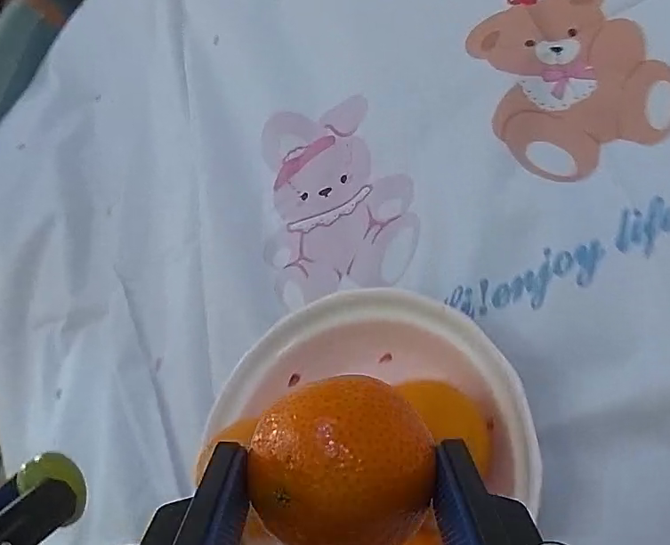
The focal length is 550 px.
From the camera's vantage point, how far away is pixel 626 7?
0.254 meters

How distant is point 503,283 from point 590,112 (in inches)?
4.01

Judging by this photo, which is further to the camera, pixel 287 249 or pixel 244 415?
pixel 287 249

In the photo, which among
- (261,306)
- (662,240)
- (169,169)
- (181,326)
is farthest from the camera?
(169,169)

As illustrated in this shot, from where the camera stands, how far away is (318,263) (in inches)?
13.22

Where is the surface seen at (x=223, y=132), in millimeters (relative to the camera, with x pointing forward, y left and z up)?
(425, 89, 113)

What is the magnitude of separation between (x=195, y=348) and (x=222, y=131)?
17.7cm

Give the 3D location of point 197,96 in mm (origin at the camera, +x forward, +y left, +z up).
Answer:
(456, 120, 156)

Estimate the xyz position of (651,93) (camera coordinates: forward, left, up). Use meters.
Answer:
(0.233, -0.158, 0.093)

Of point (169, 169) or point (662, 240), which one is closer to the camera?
point (662, 240)

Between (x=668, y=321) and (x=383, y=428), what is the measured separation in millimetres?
157

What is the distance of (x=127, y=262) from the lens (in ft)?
1.434

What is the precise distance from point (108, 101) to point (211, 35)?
15.7cm

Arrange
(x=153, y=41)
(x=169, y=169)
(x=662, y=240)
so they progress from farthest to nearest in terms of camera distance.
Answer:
(x=153, y=41) > (x=169, y=169) > (x=662, y=240)

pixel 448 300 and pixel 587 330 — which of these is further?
pixel 448 300

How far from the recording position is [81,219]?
0.490 m

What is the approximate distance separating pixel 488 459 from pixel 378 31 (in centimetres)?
29.6

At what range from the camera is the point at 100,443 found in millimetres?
370

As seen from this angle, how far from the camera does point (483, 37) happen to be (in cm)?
30.9

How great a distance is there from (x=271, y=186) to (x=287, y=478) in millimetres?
297

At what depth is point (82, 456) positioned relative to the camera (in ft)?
1.242

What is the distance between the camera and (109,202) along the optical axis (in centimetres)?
48.5

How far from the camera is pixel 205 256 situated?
0.388 meters
